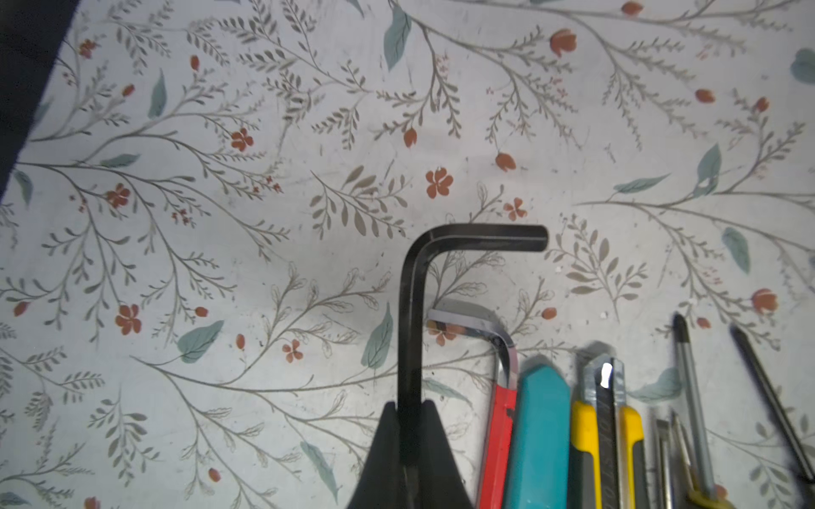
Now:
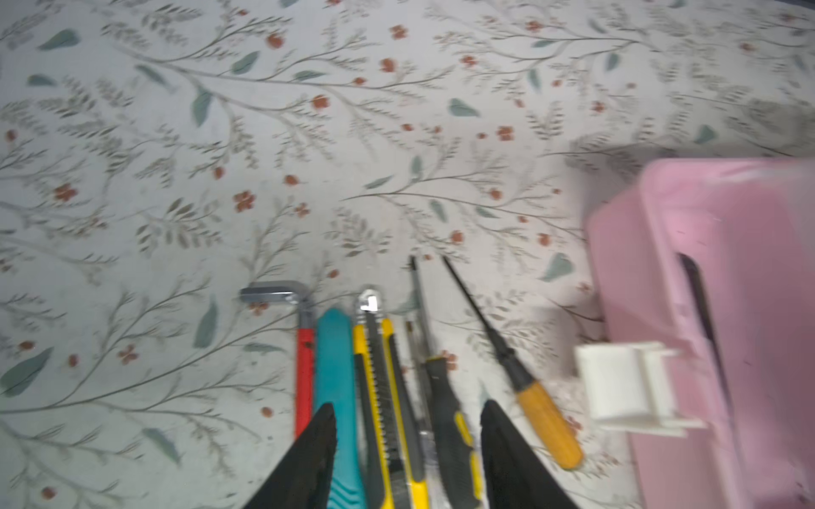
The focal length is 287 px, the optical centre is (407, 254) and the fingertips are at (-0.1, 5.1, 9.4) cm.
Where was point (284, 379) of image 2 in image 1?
[465, 439]
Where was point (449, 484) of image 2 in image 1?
out of view
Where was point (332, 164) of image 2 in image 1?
[568, 145]
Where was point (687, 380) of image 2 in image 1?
out of view
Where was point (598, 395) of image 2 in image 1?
out of view
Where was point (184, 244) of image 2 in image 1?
[361, 229]
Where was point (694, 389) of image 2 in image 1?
out of view
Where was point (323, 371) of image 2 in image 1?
[526, 456]
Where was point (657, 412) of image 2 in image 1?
out of view
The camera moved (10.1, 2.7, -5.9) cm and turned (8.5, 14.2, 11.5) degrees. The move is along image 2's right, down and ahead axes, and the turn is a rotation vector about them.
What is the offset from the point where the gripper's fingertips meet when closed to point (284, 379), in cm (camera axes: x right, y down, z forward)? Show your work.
Match in image 1: (465, 439)
Lens distortion: small
Corrected for the turn = (465, 439) rotated by (-8.5, -14.2, -11.5) degrees = (438, 487)
Parallax in x = 438 − 284 = 154 px
Pixels from centre = 438 − 407 = 31 px
Depth = (focal length × move right − pixels from centre × move ahead) ÷ parallax = (287 × 10.1 − 31 × (-5.9)) ÷ 154 = (2898.7 − (-182.9)) ÷ 154 = 3081.6 ÷ 154 = 20.0 cm
Right of the camera ≈ -8.6 cm
Down from the camera ≈ 8.2 cm
From the fingertips = (right, down, depth) − fingertips = (-8.6, 8.2, 20.0) − (-0.1, 5.1, 9.4) = (-8.5, 3.1, 10.6) cm
Is that point where the fingertips would close? no
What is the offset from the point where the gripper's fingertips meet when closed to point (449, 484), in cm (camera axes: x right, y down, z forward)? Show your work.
Match in image 1: out of view, so can't triangulate
Depth ≈ 16.6 cm
Right of the camera ≈ 2.4 cm
Down from the camera ≈ 12.5 cm
From the fingertips = (right, down, depth) − fingertips = (2.4, 12.5, 16.6) − (-0.1, 5.1, 9.4) = (2.5, 7.4, 7.2) cm
Is that point where the fingertips would close? no
